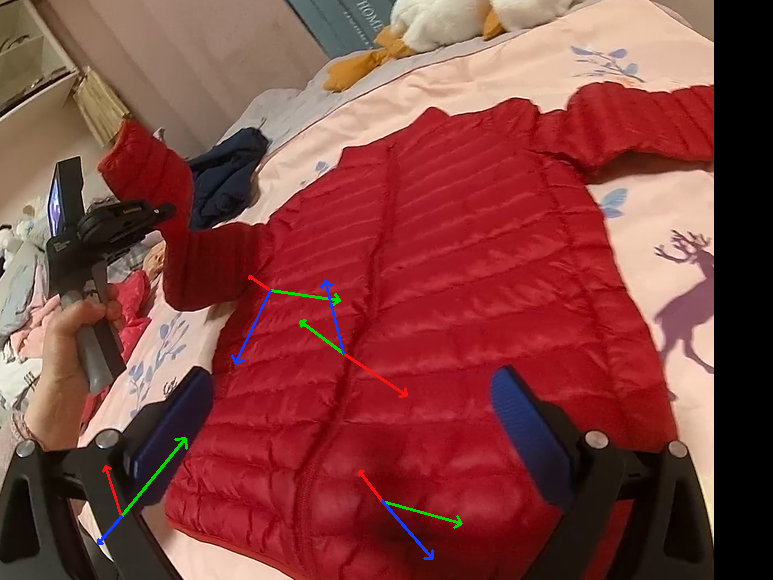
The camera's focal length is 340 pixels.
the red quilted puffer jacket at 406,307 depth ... 25.6 centimetres
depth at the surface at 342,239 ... 38.0 centimetres
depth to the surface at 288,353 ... 29.6 centimetres
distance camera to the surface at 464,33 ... 58.0 centimetres
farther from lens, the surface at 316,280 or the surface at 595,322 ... the surface at 316,280
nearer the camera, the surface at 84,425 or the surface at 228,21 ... the surface at 84,425
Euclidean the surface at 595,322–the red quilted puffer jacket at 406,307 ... 13.9 centimetres
